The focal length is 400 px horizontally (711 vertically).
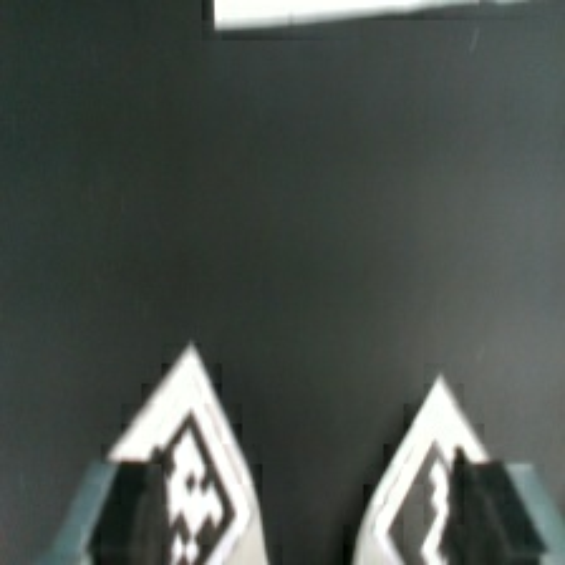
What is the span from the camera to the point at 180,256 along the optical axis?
130 mm

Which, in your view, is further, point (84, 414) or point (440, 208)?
point (440, 208)

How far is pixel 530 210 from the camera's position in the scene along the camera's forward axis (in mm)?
138

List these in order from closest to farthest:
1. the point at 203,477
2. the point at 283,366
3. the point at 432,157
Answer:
the point at 203,477, the point at 283,366, the point at 432,157

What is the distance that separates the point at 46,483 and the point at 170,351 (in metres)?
0.038

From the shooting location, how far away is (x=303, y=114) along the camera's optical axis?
0.481ft

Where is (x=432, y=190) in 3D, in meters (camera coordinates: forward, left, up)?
(0.139, -0.051, 0.017)

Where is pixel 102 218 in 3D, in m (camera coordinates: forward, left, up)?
(0.133, 0.061, 0.011)

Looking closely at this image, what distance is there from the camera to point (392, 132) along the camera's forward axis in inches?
5.73

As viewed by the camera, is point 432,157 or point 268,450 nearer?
point 268,450

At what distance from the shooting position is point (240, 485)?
0.099 m

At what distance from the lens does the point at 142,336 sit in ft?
0.401

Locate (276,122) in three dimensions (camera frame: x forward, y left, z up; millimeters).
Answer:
(145, 4, 32)

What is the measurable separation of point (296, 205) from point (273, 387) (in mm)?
37

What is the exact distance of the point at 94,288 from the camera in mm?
126

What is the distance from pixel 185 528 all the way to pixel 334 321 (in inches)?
2.19

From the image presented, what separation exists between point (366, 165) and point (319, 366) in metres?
0.047

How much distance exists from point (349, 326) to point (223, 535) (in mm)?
53

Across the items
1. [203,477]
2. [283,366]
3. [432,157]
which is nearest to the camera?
[203,477]

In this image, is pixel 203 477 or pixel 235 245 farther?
pixel 235 245

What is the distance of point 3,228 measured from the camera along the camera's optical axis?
0.429 ft

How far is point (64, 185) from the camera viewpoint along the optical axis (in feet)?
0.445

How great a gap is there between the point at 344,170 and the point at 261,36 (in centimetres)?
4.7
